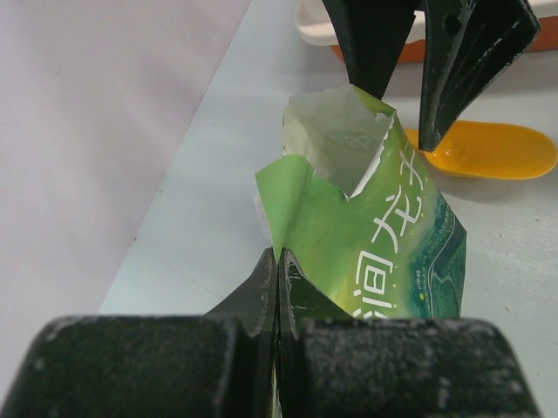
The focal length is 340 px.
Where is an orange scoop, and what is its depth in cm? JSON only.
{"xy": [502, 151], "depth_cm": 37.8}
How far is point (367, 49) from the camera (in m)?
0.199
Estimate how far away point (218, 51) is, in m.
0.659
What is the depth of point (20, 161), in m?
0.457
